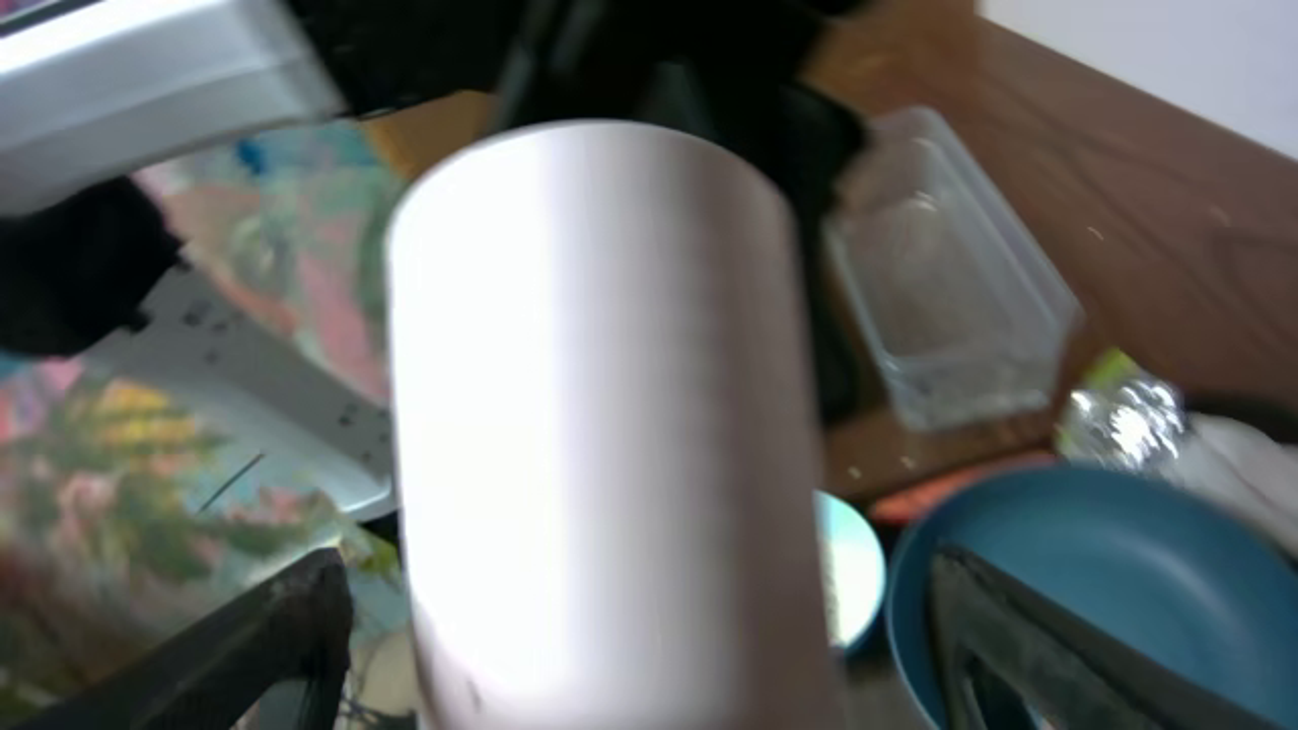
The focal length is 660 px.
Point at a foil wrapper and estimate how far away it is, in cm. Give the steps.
Position in the image: (1124, 424)
Endpoints: (1100, 462), (1154, 377)
Apparent span = sqrt((1154 - 1100)^2 + (462 - 377)^2) = 101 px
Actual span: about 6.4 cm
Depth = focal length * actual span / apparent span = 660 * 6.4 / 101 = 41.8 cm
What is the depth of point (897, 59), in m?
0.90
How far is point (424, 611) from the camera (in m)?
0.09
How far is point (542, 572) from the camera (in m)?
0.07
